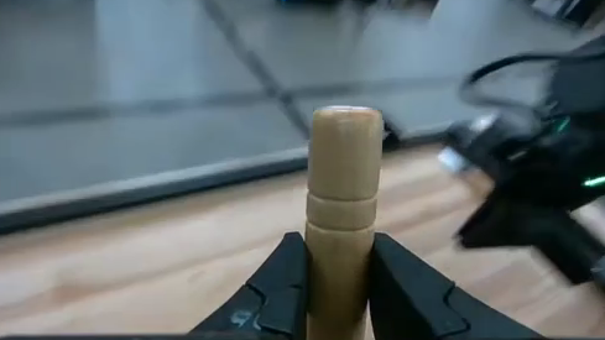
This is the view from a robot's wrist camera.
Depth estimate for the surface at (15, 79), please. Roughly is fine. It's 185 cm away.
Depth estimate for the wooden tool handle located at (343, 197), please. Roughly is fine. It's 9 cm away.
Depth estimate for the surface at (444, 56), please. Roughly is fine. It's 350 cm away.
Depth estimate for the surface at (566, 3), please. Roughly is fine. It's 452 cm away.
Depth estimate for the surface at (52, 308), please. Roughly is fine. It's 35 cm away.
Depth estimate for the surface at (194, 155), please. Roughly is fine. It's 182 cm away.
